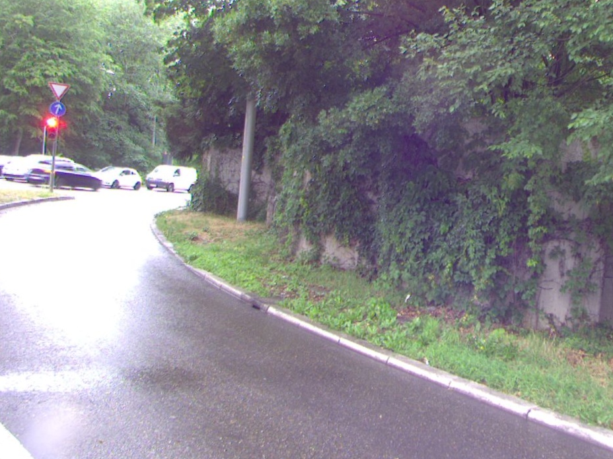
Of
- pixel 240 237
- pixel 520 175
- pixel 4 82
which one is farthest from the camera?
pixel 4 82

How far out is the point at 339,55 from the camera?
9.38 meters

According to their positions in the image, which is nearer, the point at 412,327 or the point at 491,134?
the point at 412,327

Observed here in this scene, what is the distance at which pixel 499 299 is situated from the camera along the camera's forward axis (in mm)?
9051

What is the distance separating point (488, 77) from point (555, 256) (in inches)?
134

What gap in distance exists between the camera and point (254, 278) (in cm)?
1212

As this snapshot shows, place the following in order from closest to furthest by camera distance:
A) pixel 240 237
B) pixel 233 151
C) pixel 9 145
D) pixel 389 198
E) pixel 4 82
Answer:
pixel 389 198 < pixel 240 237 < pixel 233 151 < pixel 4 82 < pixel 9 145

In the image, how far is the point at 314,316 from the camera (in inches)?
368

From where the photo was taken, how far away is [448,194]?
9.70m

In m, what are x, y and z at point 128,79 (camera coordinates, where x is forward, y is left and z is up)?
(68.31, 17.17, 14.27)

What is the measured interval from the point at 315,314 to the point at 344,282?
2221mm

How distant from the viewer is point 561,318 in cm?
897

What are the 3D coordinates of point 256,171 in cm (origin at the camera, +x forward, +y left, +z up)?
(2552, 180, 211)

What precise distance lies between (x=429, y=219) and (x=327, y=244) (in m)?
4.34

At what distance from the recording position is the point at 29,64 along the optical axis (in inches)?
2253

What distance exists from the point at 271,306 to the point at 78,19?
2374 inches

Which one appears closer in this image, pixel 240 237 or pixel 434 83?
pixel 434 83

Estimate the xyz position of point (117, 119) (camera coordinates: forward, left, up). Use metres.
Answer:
(68.67, 18.18, 10.48)

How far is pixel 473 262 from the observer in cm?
870

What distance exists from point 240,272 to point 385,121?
5706mm

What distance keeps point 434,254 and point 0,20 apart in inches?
2255

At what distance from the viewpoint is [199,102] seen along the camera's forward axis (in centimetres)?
2609

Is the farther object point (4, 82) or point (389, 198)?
point (4, 82)
